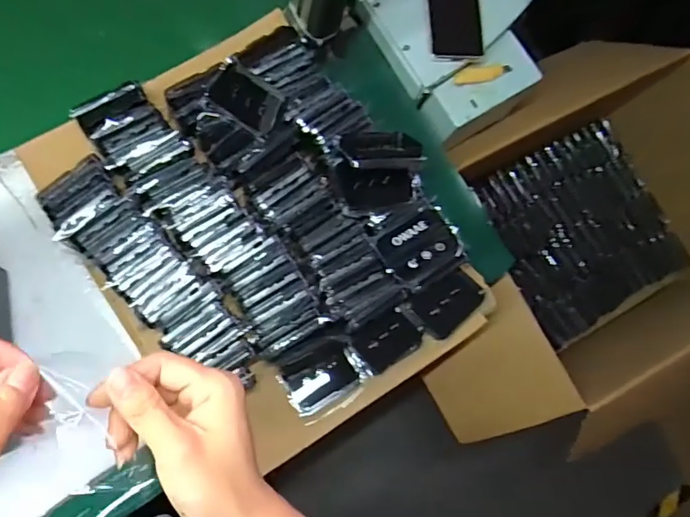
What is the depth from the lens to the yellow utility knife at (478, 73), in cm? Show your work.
Opposite edges: (453, 77), (510, 69)
Actual size across the line of sight ≈ 7.9 cm
Size in pixels = √((510 - 453)² + (77 - 69)²) = 58 px
Focal length ≈ 500 px
Depth = focal length · actual size / size in pixels = 500 · 7.9 / 58 = 68.1 cm
